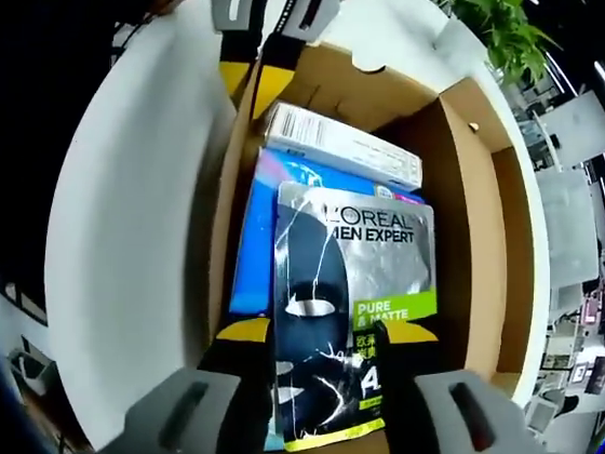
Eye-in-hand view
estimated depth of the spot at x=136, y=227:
5.9 inches
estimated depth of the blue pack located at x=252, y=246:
4.7 inches
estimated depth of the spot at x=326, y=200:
5.2 inches
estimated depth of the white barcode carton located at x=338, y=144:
5.5 inches
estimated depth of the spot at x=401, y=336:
3.4 inches
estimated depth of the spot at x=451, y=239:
5.6 inches
